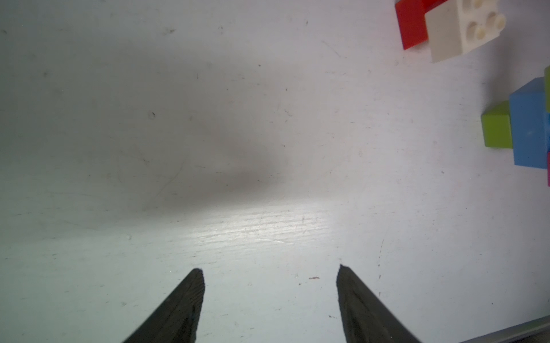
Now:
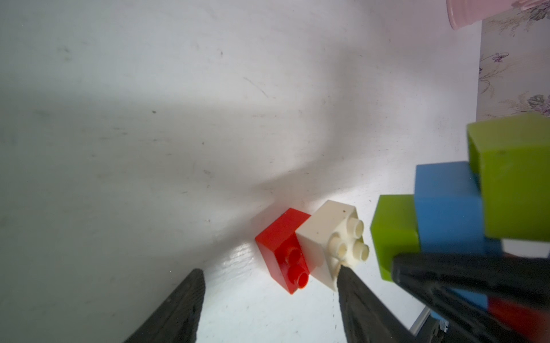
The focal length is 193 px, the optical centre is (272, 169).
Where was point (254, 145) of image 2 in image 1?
[321, 97]
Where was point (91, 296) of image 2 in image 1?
[220, 172]
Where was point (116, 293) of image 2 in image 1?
[230, 175]
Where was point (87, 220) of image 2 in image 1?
[222, 129]
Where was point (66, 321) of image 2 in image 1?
[209, 181]
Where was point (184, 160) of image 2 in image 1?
[273, 102]
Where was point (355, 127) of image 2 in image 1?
[428, 90]
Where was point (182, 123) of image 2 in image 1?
[274, 77]
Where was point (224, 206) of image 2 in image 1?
[295, 139]
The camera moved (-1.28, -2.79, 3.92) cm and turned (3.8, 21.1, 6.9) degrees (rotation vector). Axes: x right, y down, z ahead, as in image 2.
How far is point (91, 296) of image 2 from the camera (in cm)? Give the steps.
Same point in image 1: (220, 172)
Lens distortion: small, but non-square pixels can throw off triangulation
Depth by eye ≈ 7.3 cm
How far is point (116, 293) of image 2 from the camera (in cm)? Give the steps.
Same point in image 1: (230, 175)
Lens distortion: small, but non-square pixels can throw off triangulation
Depth by eye ≈ 7.7 cm
